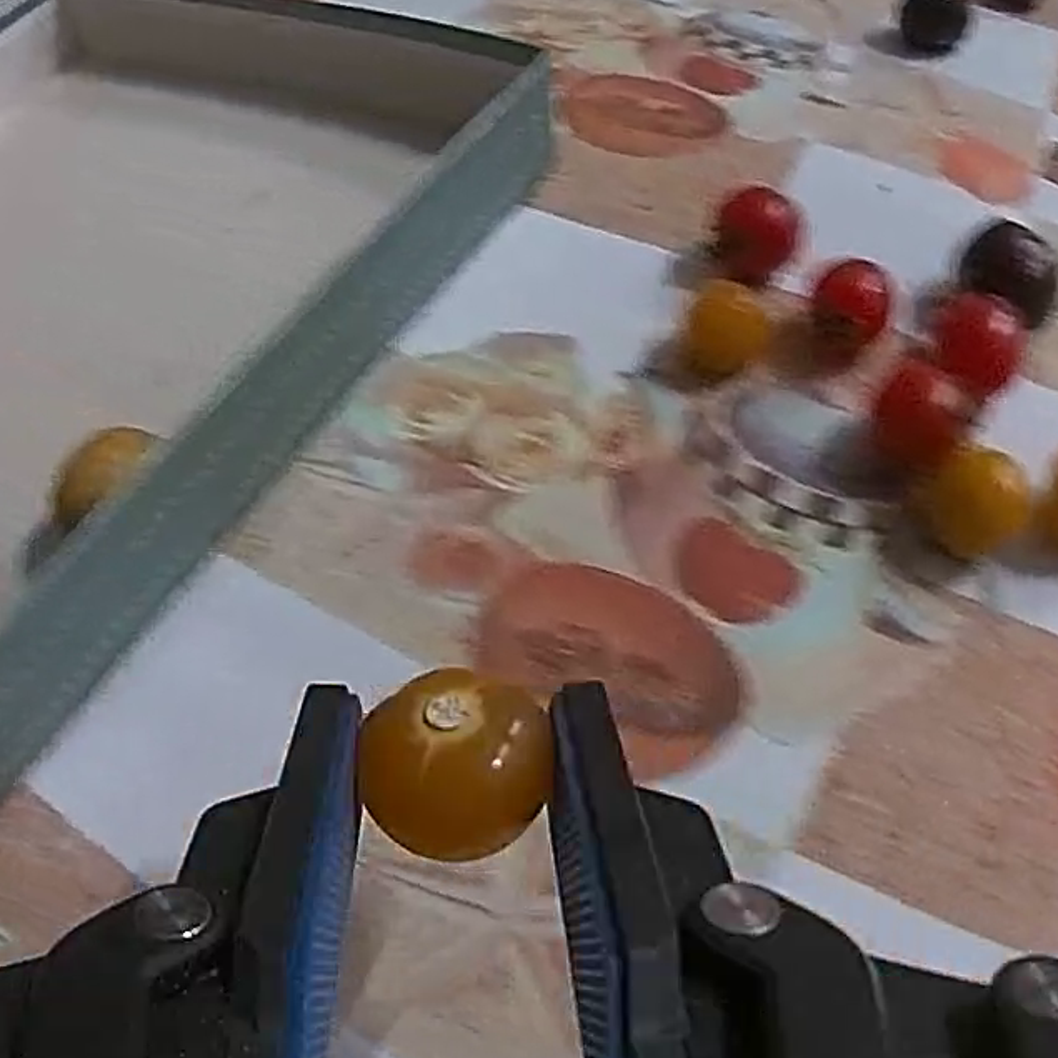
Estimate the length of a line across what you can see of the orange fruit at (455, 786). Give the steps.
True span ≈ 2.2 cm
Opposite edges: (455, 668), (455, 862)
Span in the image = 862 - 668 = 194 px
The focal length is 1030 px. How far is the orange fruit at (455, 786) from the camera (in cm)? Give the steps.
Distance from the camera = focal length × true span / span in the image = 1030 × 2.2 / 194 = 11.7 cm
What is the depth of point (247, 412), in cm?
19.6
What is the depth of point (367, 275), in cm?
21.4
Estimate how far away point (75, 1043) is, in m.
0.06
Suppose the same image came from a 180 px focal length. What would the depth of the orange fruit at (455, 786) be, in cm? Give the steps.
Distance from the camera = focal length × true span / span in the image = 180 × 2.2 / 194 = 2.0 cm
